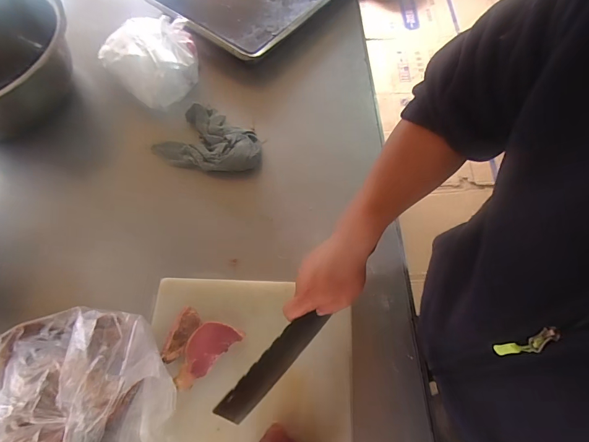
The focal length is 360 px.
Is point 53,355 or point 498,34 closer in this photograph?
point 498,34

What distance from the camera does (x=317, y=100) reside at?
2.472 ft

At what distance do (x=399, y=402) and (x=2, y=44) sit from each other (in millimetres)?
1121

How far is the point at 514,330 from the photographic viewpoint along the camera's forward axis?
11.25 inches

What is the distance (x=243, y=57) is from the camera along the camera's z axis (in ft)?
2.61

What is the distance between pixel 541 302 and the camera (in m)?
0.26

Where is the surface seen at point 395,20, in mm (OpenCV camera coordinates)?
(580, -1157, 2065)

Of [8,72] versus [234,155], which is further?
[8,72]

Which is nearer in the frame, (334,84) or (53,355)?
(53,355)

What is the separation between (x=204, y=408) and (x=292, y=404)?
12.7cm

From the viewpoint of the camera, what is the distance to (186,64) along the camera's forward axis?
765 mm

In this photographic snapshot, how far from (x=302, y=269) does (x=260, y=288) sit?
0.506 ft

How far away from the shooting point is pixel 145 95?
76.0 cm

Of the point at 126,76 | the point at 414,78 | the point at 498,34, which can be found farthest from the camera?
the point at 414,78

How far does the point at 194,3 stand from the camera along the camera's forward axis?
0.94m

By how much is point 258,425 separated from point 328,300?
227 millimetres

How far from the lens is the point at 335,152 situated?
706 mm

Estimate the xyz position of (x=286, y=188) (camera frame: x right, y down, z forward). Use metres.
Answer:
(-0.016, -0.062, 0.681)

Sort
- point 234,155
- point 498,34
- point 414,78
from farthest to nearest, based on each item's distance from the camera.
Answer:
1. point 414,78
2. point 234,155
3. point 498,34

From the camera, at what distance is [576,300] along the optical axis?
0.778 feet

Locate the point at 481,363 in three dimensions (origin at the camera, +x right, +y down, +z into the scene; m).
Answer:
(0.170, 0.129, 0.326)

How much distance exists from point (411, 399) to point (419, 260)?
3.274 feet

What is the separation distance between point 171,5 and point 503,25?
2.956 ft
